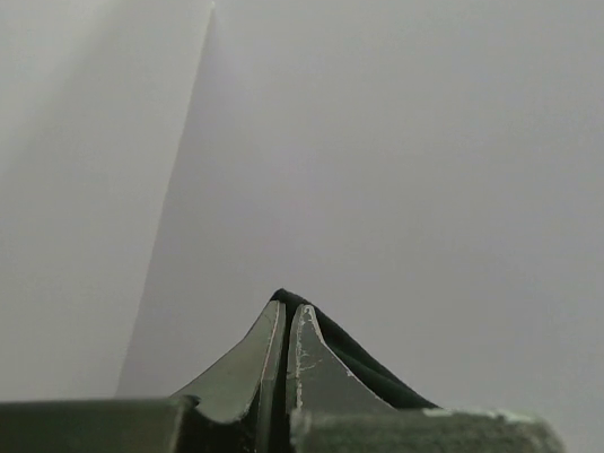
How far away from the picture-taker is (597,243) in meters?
0.73

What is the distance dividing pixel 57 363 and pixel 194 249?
0.915 ft

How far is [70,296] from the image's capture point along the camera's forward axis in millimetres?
585

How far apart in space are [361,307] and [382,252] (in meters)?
0.11

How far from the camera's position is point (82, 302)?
2.024 feet

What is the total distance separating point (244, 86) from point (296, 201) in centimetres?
20.8

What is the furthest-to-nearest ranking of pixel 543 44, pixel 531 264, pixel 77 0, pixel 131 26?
pixel 531 264
pixel 543 44
pixel 131 26
pixel 77 0

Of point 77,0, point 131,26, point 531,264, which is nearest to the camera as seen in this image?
point 77,0

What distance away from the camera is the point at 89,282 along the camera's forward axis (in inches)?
24.51

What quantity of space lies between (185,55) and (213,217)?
264 millimetres

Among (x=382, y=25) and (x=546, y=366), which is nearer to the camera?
(x=382, y=25)

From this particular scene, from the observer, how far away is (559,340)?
75.6cm

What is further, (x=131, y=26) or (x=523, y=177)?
(x=523, y=177)

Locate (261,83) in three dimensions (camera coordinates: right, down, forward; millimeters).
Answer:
(-66, -234, 729)

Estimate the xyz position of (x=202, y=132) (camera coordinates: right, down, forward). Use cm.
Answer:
(-16.7, -15.7, 75.0)

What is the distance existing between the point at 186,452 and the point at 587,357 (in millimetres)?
914

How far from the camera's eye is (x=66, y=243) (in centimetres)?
54.5

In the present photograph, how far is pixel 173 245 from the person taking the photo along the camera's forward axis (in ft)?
2.59

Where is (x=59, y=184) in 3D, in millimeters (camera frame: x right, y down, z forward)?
(-276, -47, 507)

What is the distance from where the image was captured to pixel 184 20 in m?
0.67

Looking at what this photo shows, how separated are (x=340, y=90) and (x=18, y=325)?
0.56 m

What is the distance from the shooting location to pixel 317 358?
0.308ft
